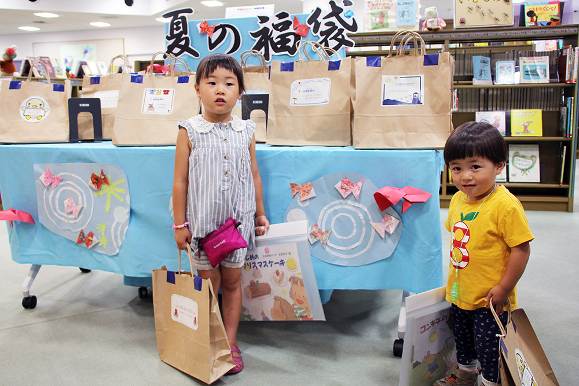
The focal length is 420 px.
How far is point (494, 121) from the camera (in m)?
3.871
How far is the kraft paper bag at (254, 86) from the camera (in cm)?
179.2
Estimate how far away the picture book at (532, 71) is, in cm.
370.5
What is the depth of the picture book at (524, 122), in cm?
380.9
